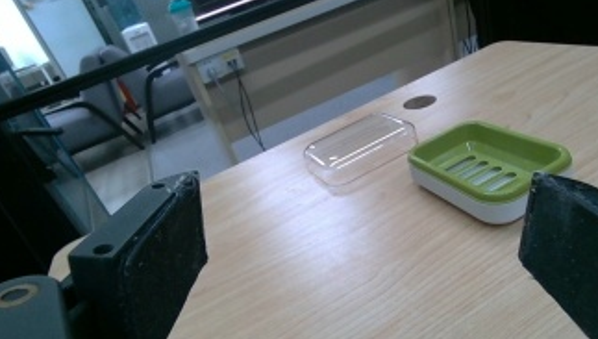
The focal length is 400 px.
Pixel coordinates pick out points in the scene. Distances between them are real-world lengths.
| pixel (476, 0) distance from pixel (343, 313) | 1.031 meters. |
| pixel (202, 73) distance from lens | 1.281 meters. |
| nearer of pixel (476, 0) and pixel (365, 47) | Pixel (476, 0). |
| nearer the camera, pixel (306, 36) or pixel (497, 193) | Pixel (497, 193). |
| pixel (358, 336) range from camera | 0.283 meters. |
| d(pixel (358, 336), pixel (365, 47)) | 1.236 meters. |
